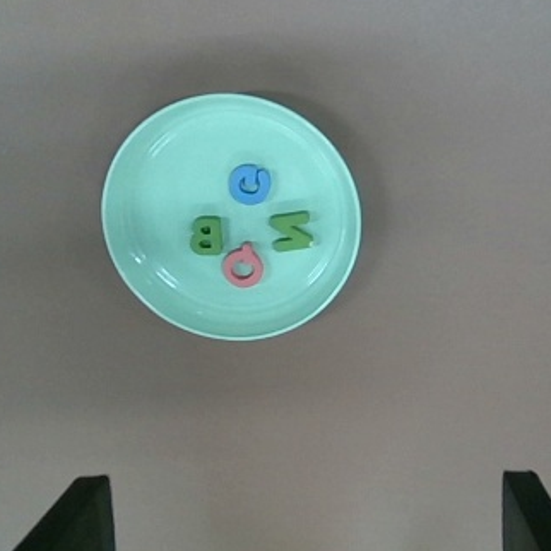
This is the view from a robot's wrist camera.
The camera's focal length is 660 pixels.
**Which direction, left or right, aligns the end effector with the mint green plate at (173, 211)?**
Confirmed: left.

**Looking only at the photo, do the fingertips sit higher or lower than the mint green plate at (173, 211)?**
In the photo, the fingertips appear lower than the mint green plate at (173, 211).

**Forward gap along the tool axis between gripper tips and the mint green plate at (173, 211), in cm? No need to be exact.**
The mint green plate at (173, 211) is 37 centimetres ahead.

